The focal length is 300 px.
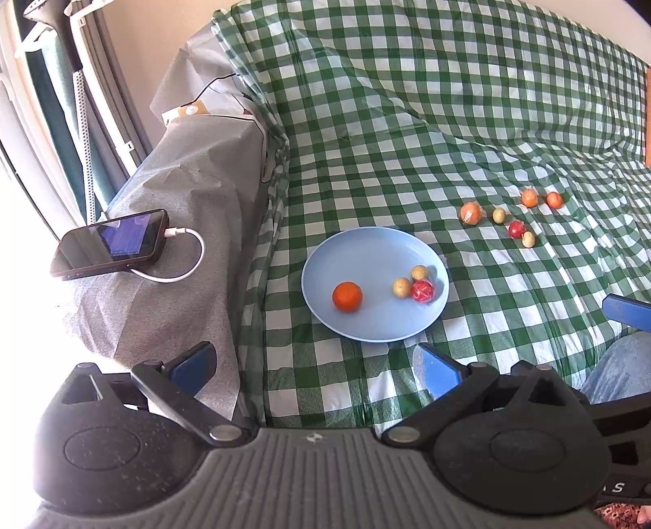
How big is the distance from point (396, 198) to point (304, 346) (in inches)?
13.32

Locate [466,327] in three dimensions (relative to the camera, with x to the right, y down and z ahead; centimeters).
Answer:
(19.5, 7.4, 35.7)

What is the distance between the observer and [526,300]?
0.365 m

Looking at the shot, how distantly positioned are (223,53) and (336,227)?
50.7 centimetres

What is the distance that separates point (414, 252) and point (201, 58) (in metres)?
0.668

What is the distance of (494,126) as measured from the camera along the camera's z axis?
2.041 ft

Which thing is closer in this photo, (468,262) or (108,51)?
(468,262)

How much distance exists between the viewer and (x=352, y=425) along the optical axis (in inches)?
11.83

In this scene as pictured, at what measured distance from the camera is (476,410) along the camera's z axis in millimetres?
73

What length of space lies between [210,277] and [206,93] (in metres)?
0.550

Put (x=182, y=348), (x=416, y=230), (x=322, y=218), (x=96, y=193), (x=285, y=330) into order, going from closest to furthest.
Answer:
(x=182, y=348) → (x=285, y=330) → (x=416, y=230) → (x=322, y=218) → (x=96, y=193)

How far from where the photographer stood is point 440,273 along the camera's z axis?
1.295 feet

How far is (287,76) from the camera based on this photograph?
23.44 inches

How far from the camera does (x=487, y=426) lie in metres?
0.056

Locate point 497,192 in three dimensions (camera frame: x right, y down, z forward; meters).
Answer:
(0.370, -0.161, 0.528)

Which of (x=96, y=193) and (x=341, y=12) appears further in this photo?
(x=96, y=193)

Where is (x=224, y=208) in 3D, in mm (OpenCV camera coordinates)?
(-128, -86, 401)

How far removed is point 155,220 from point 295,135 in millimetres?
472

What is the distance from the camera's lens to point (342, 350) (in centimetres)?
35.8

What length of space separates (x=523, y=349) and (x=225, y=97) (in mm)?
740

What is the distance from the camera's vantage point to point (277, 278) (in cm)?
44.4

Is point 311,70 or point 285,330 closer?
point 285,330

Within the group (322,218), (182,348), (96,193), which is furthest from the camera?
(96,193)
